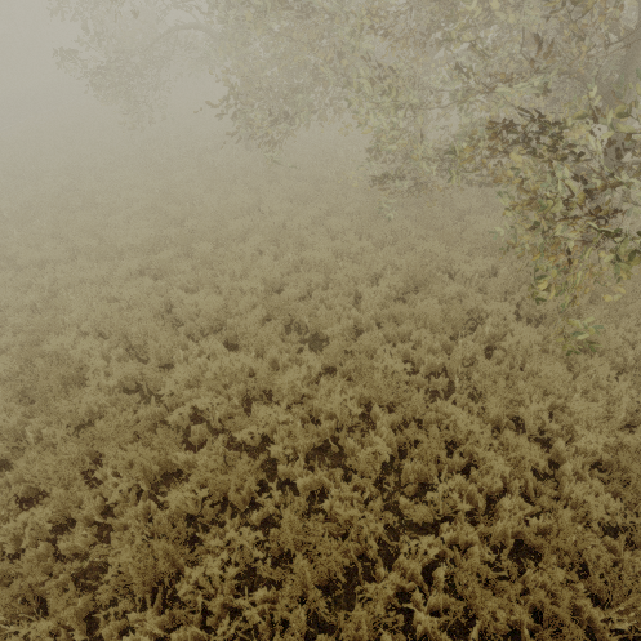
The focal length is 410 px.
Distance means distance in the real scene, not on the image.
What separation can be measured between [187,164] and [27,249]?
6.41 meters

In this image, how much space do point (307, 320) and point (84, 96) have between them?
1207 inches

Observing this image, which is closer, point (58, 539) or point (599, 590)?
point (599, 590)

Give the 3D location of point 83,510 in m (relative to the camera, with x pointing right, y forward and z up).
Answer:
(-3.11, 5.53, -2.49)

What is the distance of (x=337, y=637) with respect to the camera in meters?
4.33

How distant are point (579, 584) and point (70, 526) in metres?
6.14

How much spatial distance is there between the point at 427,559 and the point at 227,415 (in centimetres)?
362

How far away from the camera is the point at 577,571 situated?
4.59m

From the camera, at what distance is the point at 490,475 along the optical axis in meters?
5.24

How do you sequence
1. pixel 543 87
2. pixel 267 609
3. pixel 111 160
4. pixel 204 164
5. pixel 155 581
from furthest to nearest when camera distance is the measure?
pixel 111 160 → pixel 204 164 → pixel 543 87 → pixel 155 581 → pixel 267 609

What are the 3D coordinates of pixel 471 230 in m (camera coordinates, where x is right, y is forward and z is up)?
(3.90, 10.49, 2.32)

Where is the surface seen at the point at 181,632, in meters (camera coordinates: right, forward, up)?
(-1.39, 4.19, -3.14)

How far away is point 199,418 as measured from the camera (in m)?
6.77

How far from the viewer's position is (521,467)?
5273 mm

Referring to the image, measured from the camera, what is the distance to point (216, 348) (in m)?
7.41

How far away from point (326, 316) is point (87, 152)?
1545 centimetres

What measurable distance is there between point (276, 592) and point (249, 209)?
10762mm

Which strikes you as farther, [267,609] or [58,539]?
[58,539]

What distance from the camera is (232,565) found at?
459 cm

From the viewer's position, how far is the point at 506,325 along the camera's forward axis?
7519 mm

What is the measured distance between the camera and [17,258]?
10.3 meters

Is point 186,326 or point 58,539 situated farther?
point 186,326

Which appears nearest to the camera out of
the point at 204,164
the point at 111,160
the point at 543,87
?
the point at 543,87
